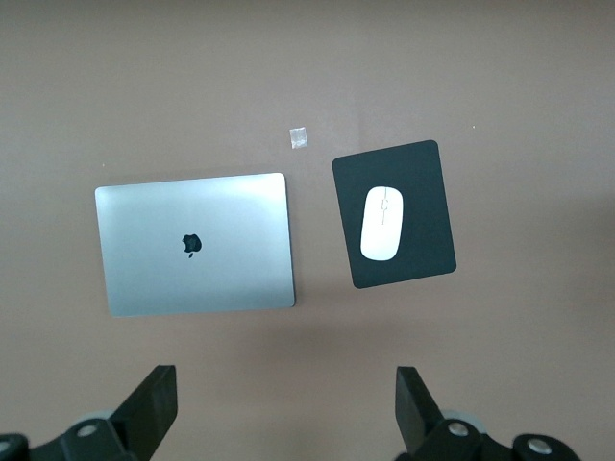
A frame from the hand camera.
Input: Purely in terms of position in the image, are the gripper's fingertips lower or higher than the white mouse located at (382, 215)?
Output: In the image, the gripper's fingertips appear lower than the white mouse located at (382, 215).
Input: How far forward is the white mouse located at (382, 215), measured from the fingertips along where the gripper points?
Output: About 41.9 cm, forward only.
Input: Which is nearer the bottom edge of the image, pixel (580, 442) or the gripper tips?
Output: Pixel (580, 442) is nearer the bottom of the image than the gripper tips.
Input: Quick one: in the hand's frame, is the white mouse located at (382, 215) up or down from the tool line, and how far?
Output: It's 5.5 cm up.
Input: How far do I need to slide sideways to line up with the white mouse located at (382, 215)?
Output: Just about 12.1 cm to the right.
